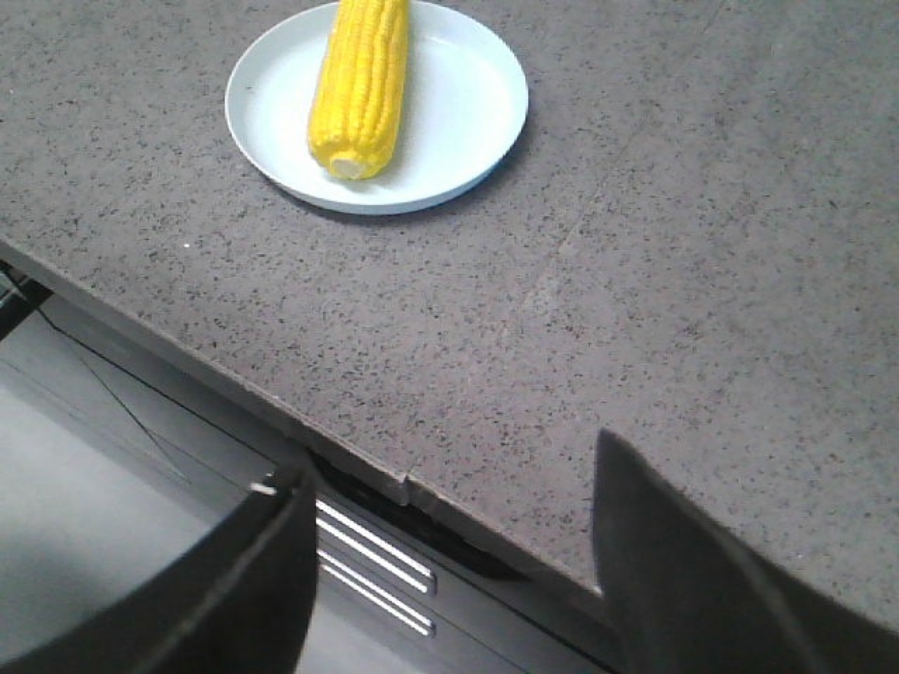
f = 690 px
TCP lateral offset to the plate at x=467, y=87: right by 0.8 centimetres
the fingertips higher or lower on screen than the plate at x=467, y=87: lower
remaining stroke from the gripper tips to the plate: 38.0 centimetres
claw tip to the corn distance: 30.9 centimetres
